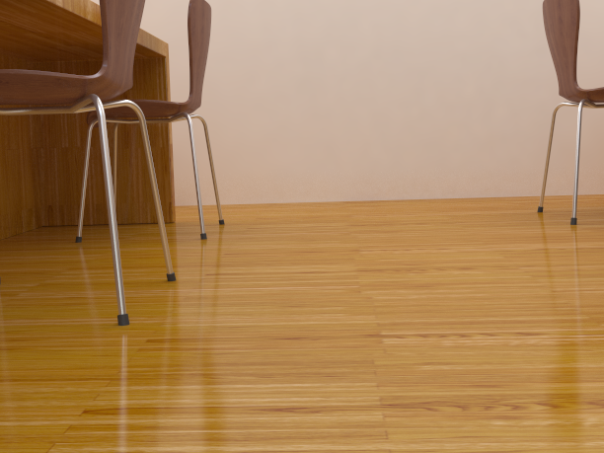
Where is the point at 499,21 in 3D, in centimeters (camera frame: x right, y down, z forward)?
(81, -84, 360)

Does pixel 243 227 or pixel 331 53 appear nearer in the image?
pixel 243 227

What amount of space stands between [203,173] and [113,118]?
1148 millimetres

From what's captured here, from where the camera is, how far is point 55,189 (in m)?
2.96

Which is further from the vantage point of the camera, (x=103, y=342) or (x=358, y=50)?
(x=358, y=50)

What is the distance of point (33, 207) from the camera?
2.88 m

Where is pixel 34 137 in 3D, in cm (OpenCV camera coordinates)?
(-90, -30, 290)

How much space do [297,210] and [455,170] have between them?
771mm

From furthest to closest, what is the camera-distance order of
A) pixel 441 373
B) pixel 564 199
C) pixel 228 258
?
pixel 564 199
pixel 228 258
pixel 441 373

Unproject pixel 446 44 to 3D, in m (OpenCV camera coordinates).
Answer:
(0.60, -0.75, 3.61)

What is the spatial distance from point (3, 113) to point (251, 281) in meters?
0.56

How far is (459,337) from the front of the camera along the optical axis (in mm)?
1207

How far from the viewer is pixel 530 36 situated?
3598mm

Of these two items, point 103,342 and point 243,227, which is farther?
point 243,227

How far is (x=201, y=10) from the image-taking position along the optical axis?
2.50 metres

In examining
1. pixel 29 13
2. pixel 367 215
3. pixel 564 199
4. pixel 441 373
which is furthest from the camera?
pixel 564 199

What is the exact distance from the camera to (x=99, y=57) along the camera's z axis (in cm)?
285

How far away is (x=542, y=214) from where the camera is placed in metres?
2.87

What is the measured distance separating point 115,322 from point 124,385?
37 centimetres

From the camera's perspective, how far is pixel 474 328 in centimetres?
126

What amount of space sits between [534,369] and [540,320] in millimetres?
278

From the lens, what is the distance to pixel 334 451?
2.58ft

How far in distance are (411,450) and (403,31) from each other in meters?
3.02
